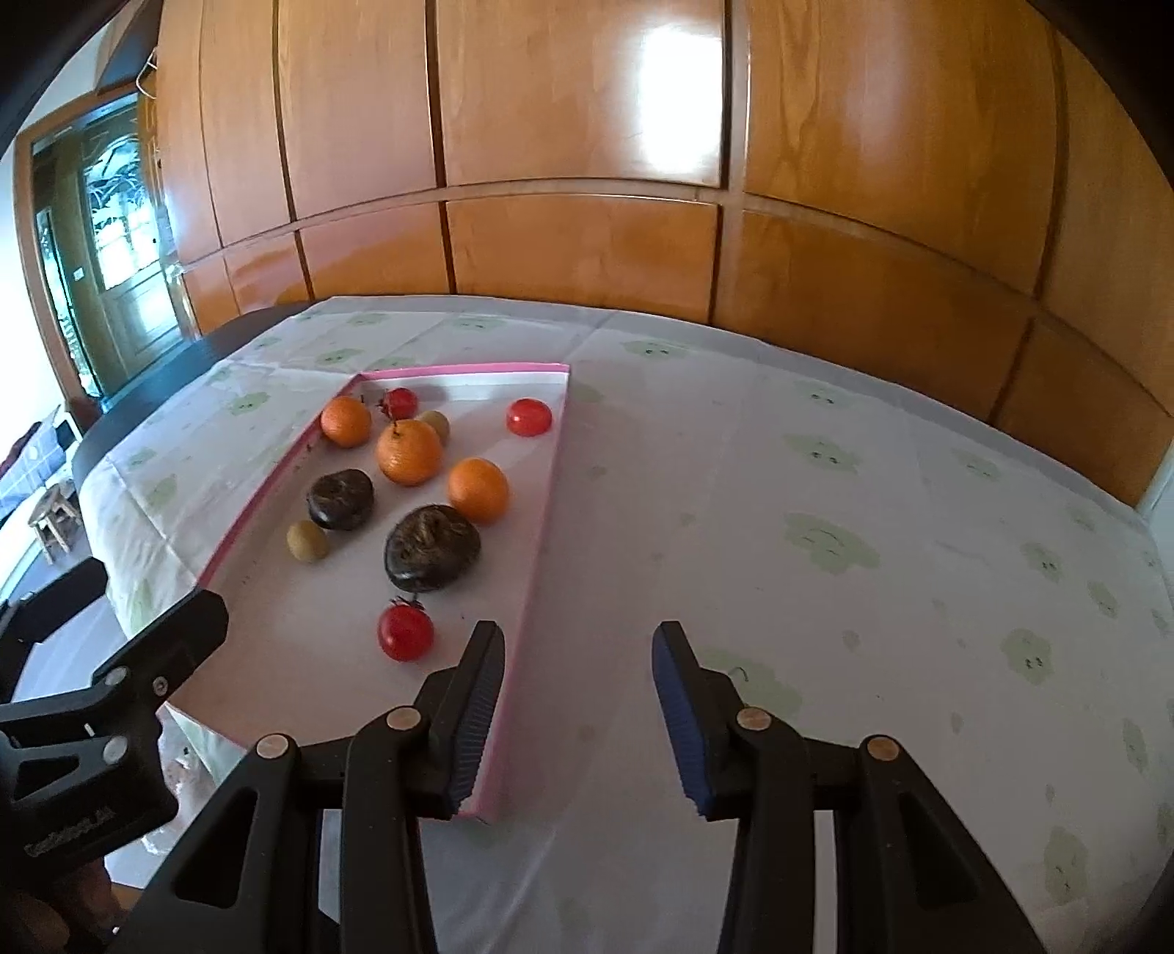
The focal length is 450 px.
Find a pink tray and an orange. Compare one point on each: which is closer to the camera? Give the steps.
Pink tray: pixel (299, 667), depth ≈ 18.1 cm
Orange: pixel (478, 488), depth ≈ 22.9 cm
Compare the depths: 18.1 < 22.9
Answer: pink tray
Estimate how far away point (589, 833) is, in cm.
13.8
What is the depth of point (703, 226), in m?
0.41
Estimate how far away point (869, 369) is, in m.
0.42
